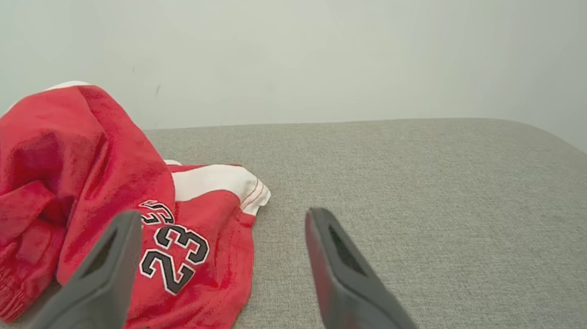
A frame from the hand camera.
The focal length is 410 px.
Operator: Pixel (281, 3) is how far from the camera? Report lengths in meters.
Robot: about 0.630 meters
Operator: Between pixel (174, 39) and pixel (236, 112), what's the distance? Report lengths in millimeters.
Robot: about 150 millimeters
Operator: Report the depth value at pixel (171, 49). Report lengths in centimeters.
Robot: about 63.8 centimeters
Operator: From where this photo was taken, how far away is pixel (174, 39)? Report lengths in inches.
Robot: about 24.9 inches
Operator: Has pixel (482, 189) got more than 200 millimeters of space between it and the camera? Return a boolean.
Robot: true
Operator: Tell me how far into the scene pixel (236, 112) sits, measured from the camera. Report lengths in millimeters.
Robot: about 689 millimeters
